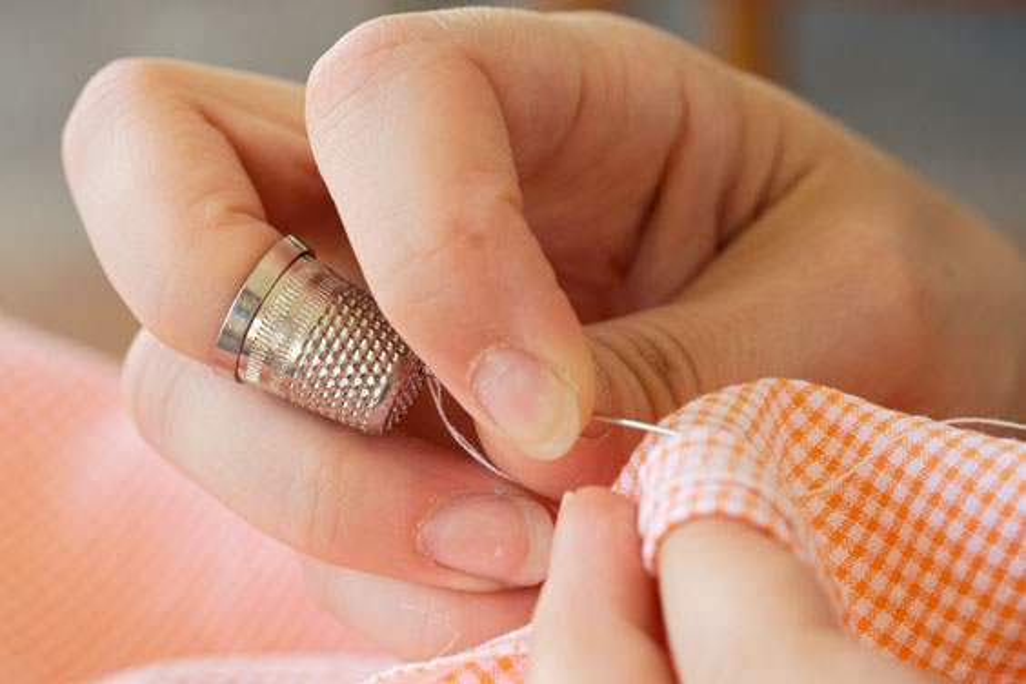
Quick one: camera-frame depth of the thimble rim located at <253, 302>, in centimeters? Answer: 20 centimeters.
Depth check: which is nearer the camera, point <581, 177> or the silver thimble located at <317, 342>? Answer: The silver thimble located at <317, 342>.
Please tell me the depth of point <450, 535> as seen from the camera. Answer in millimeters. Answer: 215 millimeters.
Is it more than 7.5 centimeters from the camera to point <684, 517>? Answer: Yes.
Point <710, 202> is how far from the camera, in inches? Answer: 10 inches.
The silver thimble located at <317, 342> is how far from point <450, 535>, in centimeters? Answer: 3 centimeters.
